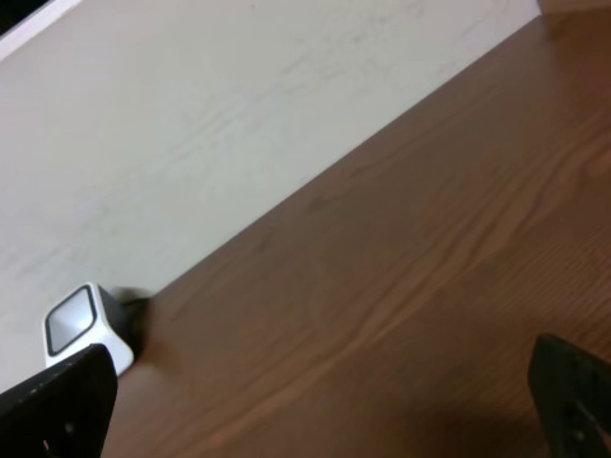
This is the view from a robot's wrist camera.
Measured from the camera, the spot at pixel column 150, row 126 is 0.550 m away.
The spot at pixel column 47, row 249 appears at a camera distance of 0.578 m.
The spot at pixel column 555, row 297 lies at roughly 0.260 m from the camera.
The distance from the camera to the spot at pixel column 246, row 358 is 0.396 m.
